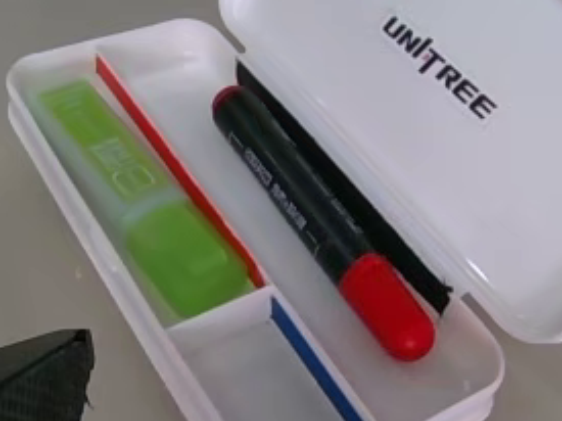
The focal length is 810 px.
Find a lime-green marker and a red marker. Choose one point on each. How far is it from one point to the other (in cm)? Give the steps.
Lime-green marker: pixel (144, 209), depth ≈ 25.3 cm
Red marker: pixel (366, 281), depth ≈ 24.1 cm
Offset across the image ≈ 7.3 cm
Depth offset = 25.3 - 24.1 = 1.2 cm
Total distance = √(offset across the image² + depth offset²) = √(7.3² + 1.2²) = 7.4 cm
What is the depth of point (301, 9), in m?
0.295
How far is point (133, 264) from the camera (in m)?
0.244
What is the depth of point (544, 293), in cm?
23.3
